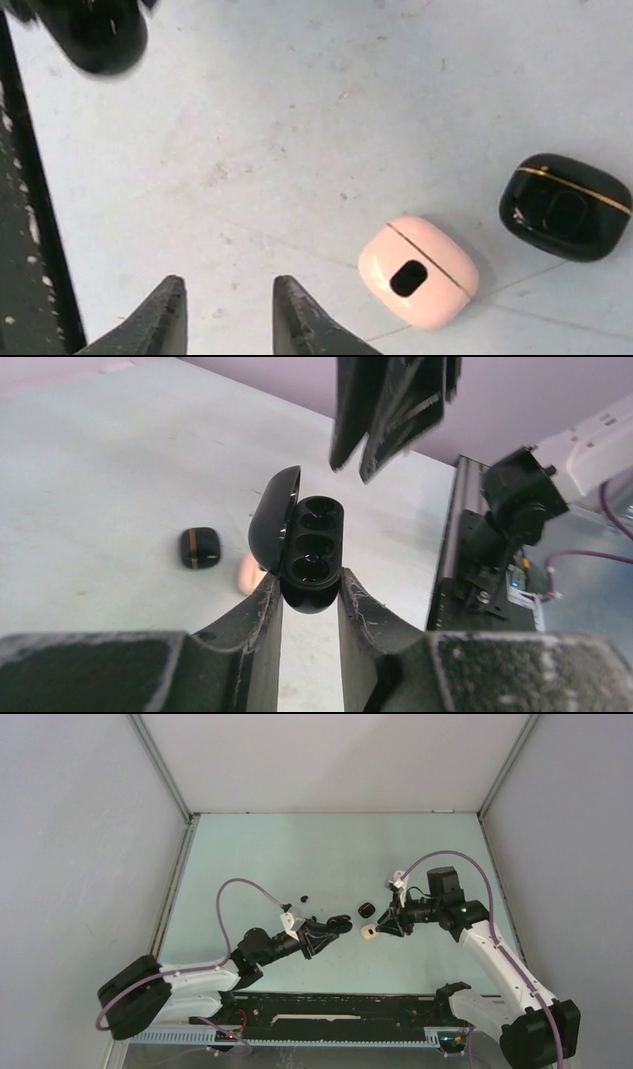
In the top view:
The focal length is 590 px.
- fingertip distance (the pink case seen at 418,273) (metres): 0.156
